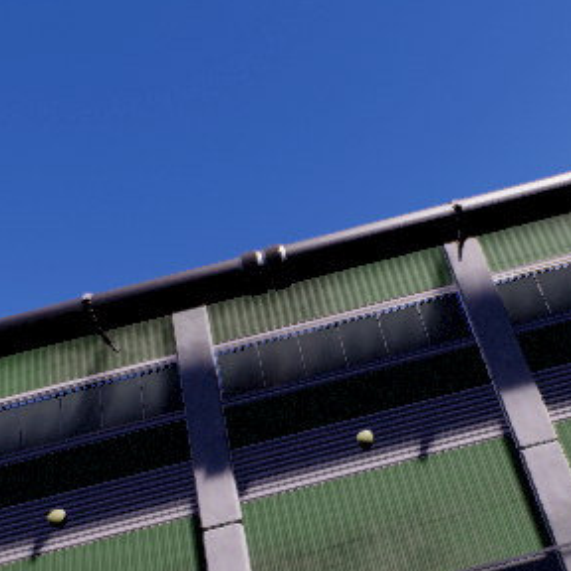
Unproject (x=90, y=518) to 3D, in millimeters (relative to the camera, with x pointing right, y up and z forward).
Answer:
(-4938, -5947, 15712)

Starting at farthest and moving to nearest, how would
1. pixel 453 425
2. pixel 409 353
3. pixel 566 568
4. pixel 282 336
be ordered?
1. pixel 282 336
2. pixel 409 353
3. pixel 453 425
4. pixel 566 568

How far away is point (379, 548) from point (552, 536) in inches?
157

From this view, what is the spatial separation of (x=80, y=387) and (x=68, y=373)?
2.02ft

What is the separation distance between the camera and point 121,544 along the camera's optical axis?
15167 millimetres

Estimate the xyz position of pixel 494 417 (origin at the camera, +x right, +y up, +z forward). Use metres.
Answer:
(5.30, -3.34, 15.30)

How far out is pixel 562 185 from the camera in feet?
55.7

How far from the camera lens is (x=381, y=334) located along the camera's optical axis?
57.3ft

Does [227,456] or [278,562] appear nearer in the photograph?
[278,562]

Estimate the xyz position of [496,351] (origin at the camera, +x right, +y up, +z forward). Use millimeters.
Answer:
(5530, -1773, 16136)

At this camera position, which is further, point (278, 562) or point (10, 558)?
point (10, 558)

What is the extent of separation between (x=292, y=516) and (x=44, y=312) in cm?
847

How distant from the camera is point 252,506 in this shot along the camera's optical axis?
49.6 feet

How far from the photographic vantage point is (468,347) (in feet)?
54.4

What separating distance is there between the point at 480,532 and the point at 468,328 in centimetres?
565

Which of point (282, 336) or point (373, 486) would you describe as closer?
point (373, 486)

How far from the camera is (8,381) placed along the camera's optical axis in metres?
18.6

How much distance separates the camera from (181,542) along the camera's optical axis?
48.9 ft

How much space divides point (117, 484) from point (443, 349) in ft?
30.3

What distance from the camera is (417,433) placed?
608 inches

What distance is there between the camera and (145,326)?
18.9 meters

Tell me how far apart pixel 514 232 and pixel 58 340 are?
42.7 feet

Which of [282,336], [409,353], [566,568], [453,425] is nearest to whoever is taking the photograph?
[566,568]
